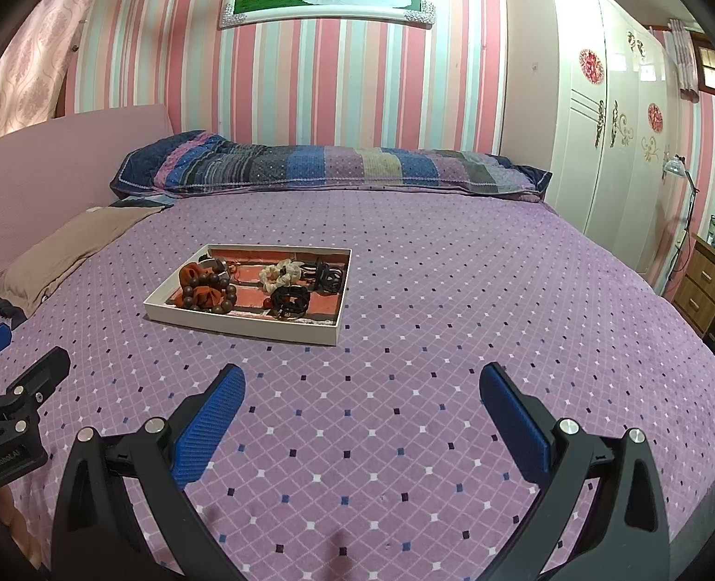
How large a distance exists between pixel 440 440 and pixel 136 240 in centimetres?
91.9

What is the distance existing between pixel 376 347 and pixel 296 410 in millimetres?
145

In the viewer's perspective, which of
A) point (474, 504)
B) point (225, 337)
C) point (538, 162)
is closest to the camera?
point (474, 504)

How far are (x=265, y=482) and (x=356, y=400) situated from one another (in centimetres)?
13.8

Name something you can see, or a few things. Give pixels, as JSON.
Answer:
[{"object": "bracelet", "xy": [209, 293]}, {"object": "white wardrobe", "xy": [610, 131]}]

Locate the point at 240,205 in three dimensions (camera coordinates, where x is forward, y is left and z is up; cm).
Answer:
(95.2, 42.6, 31.0)

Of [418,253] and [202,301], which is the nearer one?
[202,301]

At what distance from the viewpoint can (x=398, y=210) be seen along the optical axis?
93.0 centimetres

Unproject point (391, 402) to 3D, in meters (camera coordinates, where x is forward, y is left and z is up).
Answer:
(0.307, -0.038, -0.127)

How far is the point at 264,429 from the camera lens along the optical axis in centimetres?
26.6

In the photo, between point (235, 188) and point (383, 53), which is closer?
point (235, 188)

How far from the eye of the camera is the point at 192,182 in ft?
3.535

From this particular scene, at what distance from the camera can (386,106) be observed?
151.0 cm

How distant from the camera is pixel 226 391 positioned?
9.6 centimetres

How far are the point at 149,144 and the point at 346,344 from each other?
176.6 cm

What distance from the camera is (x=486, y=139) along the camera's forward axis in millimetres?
1617

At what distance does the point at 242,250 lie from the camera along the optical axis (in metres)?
0.582

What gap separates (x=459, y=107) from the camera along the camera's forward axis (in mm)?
1501
